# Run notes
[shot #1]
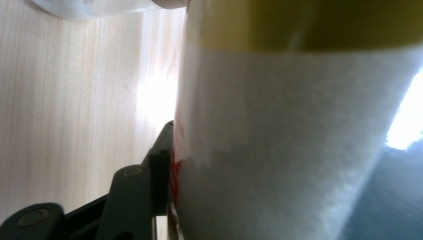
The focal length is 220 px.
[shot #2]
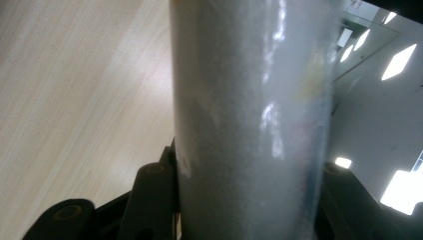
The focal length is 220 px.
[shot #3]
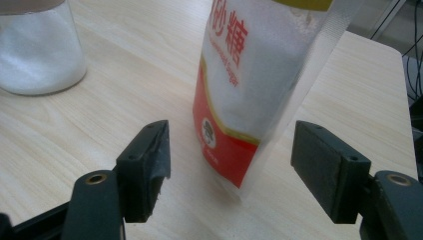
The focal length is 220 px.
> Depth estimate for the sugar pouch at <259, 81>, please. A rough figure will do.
about 0.10 m
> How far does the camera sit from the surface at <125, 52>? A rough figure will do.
about 0.28 m
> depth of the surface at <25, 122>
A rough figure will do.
about 0.18 m
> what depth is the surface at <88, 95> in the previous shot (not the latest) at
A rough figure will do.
about 0.21 m
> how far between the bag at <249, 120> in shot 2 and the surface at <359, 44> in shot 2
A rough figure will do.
about 3.42 m
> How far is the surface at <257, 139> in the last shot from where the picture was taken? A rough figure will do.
about 0.12 m
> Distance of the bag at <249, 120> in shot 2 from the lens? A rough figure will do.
about 0.06 m
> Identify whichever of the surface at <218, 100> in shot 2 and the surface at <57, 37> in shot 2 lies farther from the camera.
the surface at <57, 37> in shot 2
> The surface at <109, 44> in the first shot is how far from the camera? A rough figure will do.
about 0.18 m
